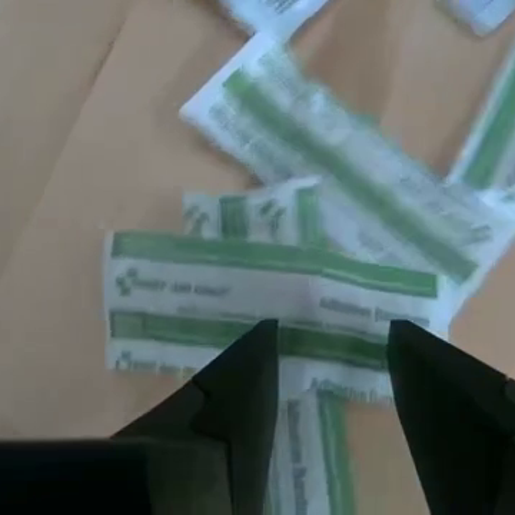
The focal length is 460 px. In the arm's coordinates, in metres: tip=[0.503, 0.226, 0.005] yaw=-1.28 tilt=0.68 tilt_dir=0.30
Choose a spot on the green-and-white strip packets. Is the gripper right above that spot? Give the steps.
Green-and-white strip packets: at (275, 279)
Going straight down, the gripper lands at: (339, 337)
Gap right in the picture ≈ -0.016 m
Gap up in the picture ≈ 0.014 m
Picture right, in the arm's axes = (cos(yaw), sin(yaw)) = (cos(-1.28), sin(-1.28)) = (0.287, -0.958)
Picture up, in the arm's axes = (-sin(yaw), cos(yaw)) = (0.958, 0.287)
Move = gap right × picture right + gap up × picture up = -0.016 × (0.287, -0.958) + 0.014 × (0.958, 0.287) = (0.009, 0.019) m
New position = tip + move = (0.503, 0.226) + (0.009, 0.019) = (0.512, 0.245) m
Length of the move = √(0.009² + 0.019²) = 0.021 m
Lined up (within 0.02 m)? 0.021 ≥ 0.02, so no
